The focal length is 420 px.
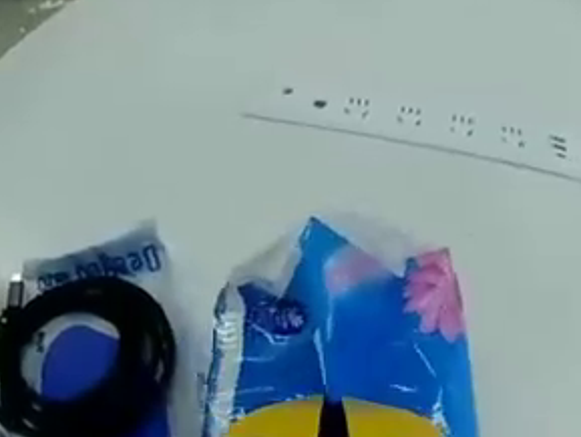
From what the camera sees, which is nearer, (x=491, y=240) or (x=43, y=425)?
(x=43, y=425)

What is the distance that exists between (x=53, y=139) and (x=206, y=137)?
159 millimetres

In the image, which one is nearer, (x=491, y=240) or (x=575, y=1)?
(x=491, y=240)

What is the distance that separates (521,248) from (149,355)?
22.3cm

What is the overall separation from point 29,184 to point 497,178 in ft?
1.221

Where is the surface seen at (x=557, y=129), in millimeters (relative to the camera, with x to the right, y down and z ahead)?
(223, -75, 301)

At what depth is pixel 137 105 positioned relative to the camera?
363 millimetres

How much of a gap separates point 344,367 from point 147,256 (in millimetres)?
156

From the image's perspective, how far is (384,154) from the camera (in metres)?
0.296

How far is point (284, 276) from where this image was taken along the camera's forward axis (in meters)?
0.148

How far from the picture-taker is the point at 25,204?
29.9 centimetres

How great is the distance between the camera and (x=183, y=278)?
0.244 m

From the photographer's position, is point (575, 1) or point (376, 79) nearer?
point (376, 79)

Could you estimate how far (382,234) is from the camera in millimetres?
253

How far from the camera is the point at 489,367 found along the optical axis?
194 millimetres

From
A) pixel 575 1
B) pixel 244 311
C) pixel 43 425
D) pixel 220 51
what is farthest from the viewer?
pixel 575 1

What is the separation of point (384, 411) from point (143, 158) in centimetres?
27.6

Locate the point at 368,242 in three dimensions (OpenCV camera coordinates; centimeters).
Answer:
(4.7, 1.4, 25.1)

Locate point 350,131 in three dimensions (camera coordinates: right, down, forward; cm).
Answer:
(4.5, -6.5, 31.4)

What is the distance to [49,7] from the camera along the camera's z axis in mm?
2792

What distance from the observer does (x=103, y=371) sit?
0.197 m

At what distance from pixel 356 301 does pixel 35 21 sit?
3617 mm

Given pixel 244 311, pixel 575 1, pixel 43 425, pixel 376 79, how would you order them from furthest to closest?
1. pixel 575 1
2. pixel 376 79
3. pixel 43 425
4. pixel 244 311
